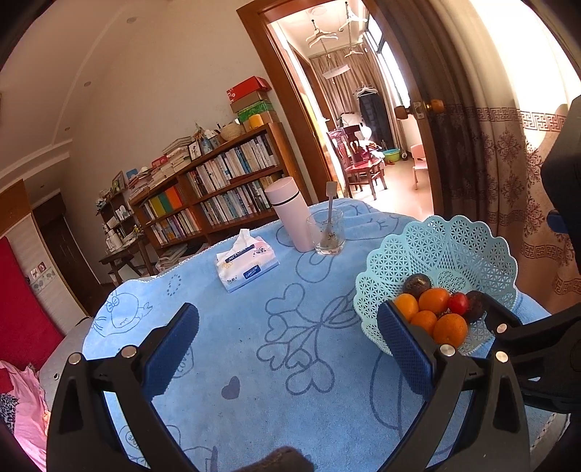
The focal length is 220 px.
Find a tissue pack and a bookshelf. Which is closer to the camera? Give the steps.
Tissue pack: pixel (247, 265), depth: about 45.6 cm
Bookshelf: pixel (218, 180), depth: about 150.0 cm
Depths: 45.6 < 150.0
Answer: tissue pack
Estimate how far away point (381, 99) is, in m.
3.564
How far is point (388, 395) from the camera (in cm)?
17.7
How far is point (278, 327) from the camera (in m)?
0.328
